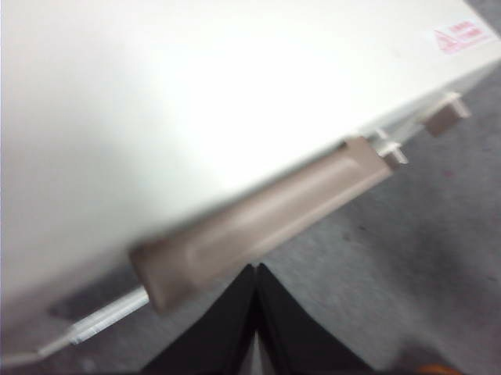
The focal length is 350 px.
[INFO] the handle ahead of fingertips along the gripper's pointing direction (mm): 42
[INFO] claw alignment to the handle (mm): right 4 and up 2
